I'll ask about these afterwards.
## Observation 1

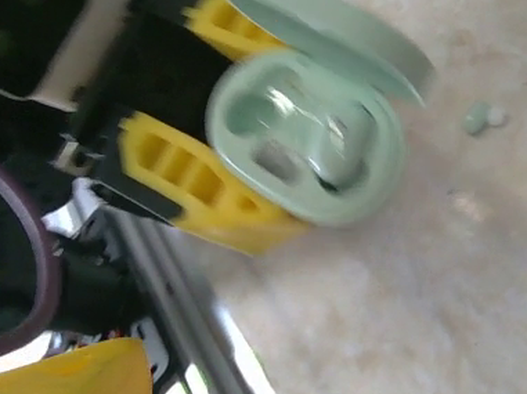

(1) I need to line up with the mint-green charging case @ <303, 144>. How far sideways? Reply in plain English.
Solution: Laterally, the mint-green charging case @ <303, 144> lies away from the gripper tips by 1.1 centimetres left.
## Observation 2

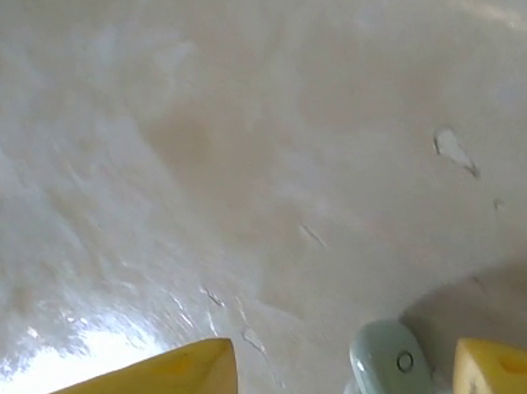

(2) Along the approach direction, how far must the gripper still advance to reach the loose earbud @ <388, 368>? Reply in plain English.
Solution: The gripper's remaining advance to be level with the loose earbud @ <388, 368> is 1.6 centimetres.
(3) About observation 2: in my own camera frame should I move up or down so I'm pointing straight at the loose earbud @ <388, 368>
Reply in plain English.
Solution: In my own camera frame, to point at the loose earbud @ <388, 368> I have to go down.
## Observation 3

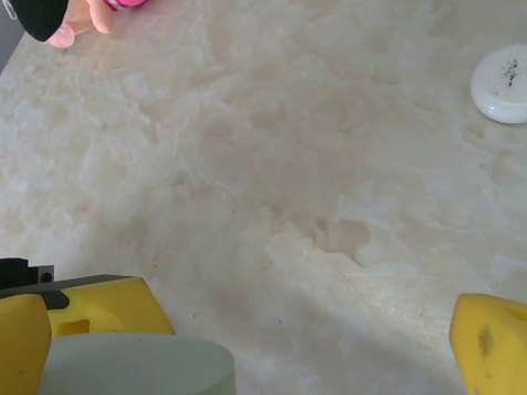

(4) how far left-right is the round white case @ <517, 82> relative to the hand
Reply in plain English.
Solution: The left-right offset of the round white case @ <517, 82> with respect to the end effector is 15.8 centimetres right.
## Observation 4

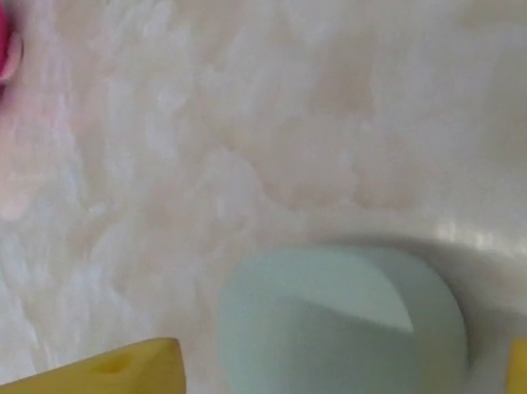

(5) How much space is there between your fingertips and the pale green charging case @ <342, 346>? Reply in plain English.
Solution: From the end effector fingertips to the pale green charging case @ <342, 346> it is 1.4 centimetres.
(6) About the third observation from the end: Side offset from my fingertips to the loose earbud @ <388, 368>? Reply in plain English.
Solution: The lateral offset of the loose earbud @ <388, 368> from the gripper fingertips is 0.9 centimetres right.
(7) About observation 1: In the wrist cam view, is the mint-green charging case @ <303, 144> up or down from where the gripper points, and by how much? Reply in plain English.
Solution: The vertical component of the mint-green charging case @ <303, 144>'s offset from the gripper axis, in the wrist image, is 1.3 centimetres up.
